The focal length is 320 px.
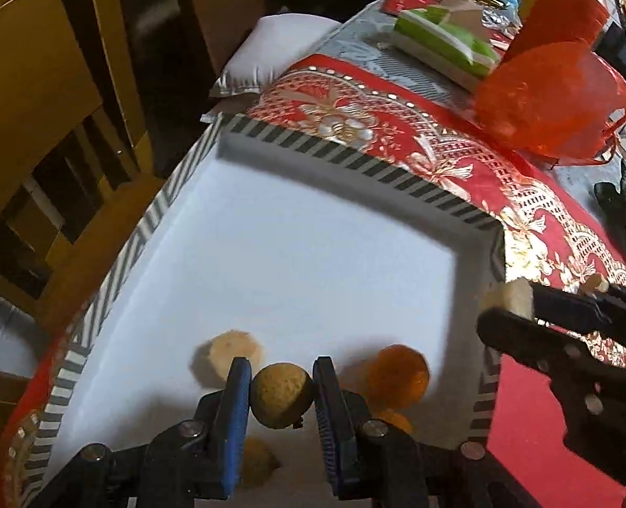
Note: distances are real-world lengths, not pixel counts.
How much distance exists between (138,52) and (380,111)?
588 mm

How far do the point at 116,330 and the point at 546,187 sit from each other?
46.1cm

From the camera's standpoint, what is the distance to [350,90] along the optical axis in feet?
1.030

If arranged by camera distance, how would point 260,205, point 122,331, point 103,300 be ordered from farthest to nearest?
point 260,205 → point 122,331 → point 103,300

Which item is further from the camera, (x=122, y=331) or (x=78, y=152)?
(x=78, y=152)

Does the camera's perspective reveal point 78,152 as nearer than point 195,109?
Yes

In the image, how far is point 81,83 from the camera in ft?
1.197

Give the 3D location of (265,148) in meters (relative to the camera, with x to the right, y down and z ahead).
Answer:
(-0.033, -0.078, 0.226)

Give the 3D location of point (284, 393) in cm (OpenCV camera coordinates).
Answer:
(-0.9, 4.7, 10.2)

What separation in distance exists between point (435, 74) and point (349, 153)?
31.3cm

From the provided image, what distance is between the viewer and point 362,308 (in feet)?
0.650

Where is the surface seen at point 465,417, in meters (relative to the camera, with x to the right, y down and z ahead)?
(0.097, 0.098, 0.165)

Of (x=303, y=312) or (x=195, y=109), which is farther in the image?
(x=195, y=109)

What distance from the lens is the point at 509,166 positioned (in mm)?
316

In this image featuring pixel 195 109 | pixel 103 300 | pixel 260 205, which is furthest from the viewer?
pixel 195 109

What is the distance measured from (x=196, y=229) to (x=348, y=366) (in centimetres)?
12.9

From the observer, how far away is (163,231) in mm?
188

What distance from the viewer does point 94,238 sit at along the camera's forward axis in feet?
1.653

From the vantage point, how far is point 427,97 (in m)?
0.358

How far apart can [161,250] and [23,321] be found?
59.3cm

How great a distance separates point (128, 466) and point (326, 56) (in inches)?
16.52

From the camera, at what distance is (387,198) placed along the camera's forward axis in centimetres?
23.2

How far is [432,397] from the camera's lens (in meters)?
0.179
